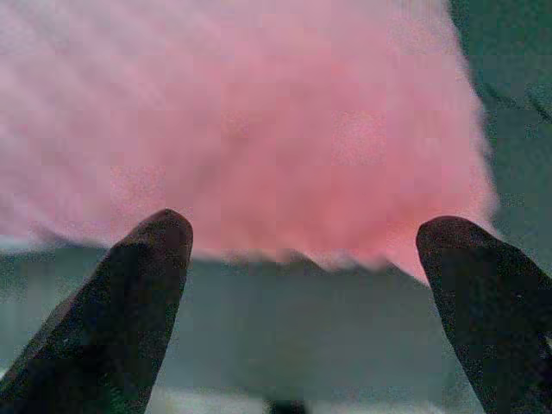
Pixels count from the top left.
Depth to pixel (177, 282), please.
a: 182 millimetres
b: 86 millimetres
c: 384 millimetres
Answer: b: 86 millimetres
Find the real distance, not the image one, between pixel (134, 245) and pixel (177, 255).
Answer: 13 millimetres
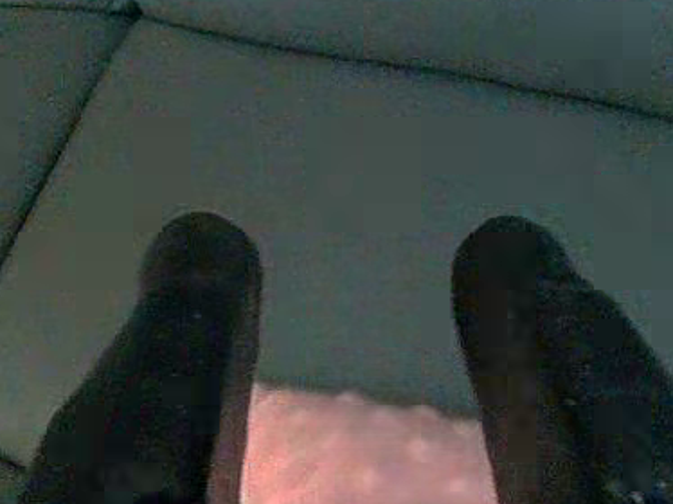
Depth to pixel (535, 4), please.
a: 392 millimetres
b: 617 millimetres
c: 249 millimetres
Answer: a: 392 millimetres
Find the real distance, not the image one, between pixel (535, 4) and pixel (402, 69).
a: 82 millimetres
b: 372 millimetres
c: 175 millimetres
d: 793 millimetres
Answer: a: 82 millimetres
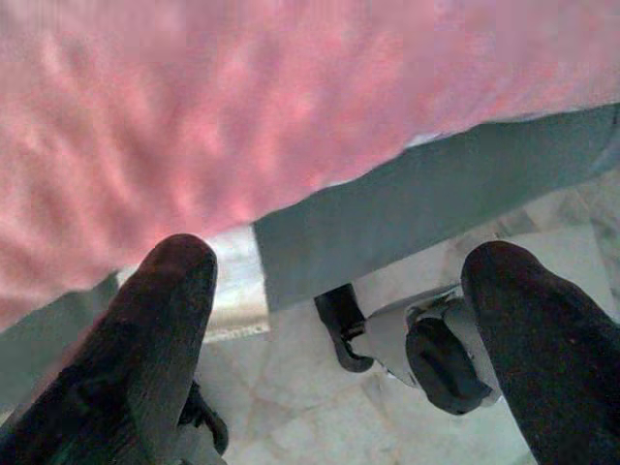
Depth to pixel (359, 424), please.
a: 2329 millimetres
b: 1308 millimetres
c: 413 millimetres
d: 735 millimetres
Answer: d: 735 millimetres
Find the real distance, not the image one, between pixel (579, 213) and pixel (328, 162).
a: 2028 millimetres
b: 955 millimetres
Answer: b: 955 millimetres
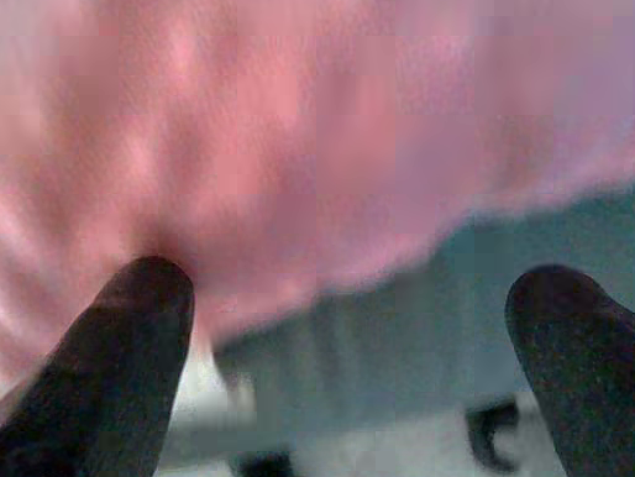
Depth to pixel (264, 166), please.
a: 87 millimetres
b: 58 millimetres
Answer: a: 87 millimetres
Find the real distance, not the image one, between pixel (98, 209) and pixel (344, 177).
a: 87 millimetres
b: 168 millimetres
c: 45 millimetres
Answer: c: 45 millimetres
